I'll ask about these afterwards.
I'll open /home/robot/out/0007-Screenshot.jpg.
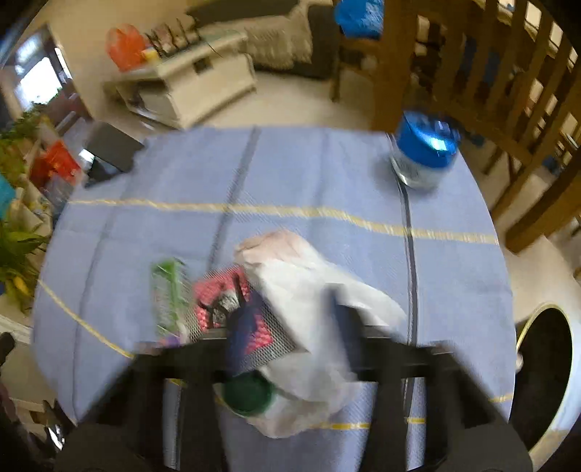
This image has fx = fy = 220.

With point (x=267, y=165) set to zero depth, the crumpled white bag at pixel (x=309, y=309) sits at -11.4 cm.
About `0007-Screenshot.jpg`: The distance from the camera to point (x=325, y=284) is 11.7 cm.
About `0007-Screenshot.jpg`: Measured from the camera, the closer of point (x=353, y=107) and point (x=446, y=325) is point (x=446, y=325).
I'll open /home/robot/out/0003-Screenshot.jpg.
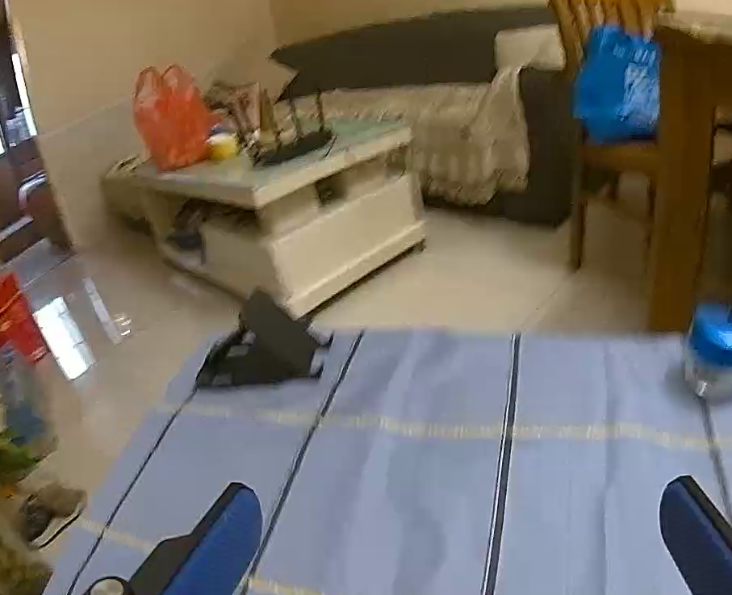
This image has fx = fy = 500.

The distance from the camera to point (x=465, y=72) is 221.4 cm.
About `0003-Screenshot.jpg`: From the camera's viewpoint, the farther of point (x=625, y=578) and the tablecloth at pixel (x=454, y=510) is the tablecloth at pixel (x=454, y=510).
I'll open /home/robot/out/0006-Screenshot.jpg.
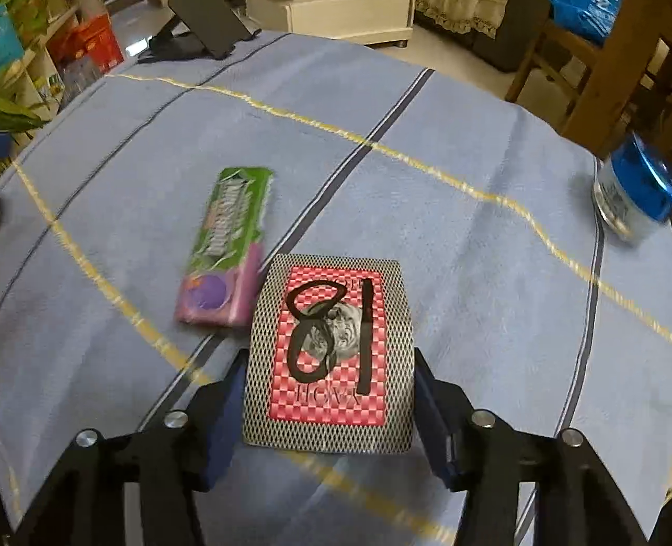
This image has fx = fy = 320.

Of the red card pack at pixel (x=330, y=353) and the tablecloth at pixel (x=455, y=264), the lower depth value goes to the red card pack.
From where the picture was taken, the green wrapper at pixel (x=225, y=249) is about 12.5 cm away.
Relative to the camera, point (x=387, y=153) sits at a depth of 17.5 cm.
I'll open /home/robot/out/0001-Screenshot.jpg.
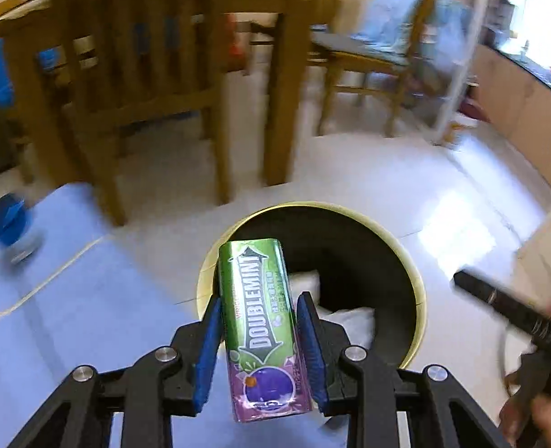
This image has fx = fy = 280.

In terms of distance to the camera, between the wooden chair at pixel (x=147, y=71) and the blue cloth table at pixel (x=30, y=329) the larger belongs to the wooden chair.
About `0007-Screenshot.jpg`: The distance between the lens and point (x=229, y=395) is 10.2 cm.
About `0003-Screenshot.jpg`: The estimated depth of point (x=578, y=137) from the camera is 117.2 cm.
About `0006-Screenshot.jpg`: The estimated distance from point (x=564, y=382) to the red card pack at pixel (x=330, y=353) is 11.6 cm.
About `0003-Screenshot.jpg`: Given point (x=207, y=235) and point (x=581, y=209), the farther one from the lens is point (x=207, y=235).
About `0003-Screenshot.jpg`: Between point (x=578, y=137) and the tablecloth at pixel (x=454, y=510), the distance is 114.4 cm.
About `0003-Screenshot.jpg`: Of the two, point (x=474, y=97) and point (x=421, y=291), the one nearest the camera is point (x=421, y=291).
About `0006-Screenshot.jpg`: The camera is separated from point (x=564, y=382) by 12.0 cm.
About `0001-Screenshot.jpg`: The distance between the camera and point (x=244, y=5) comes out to 51.0 cm.
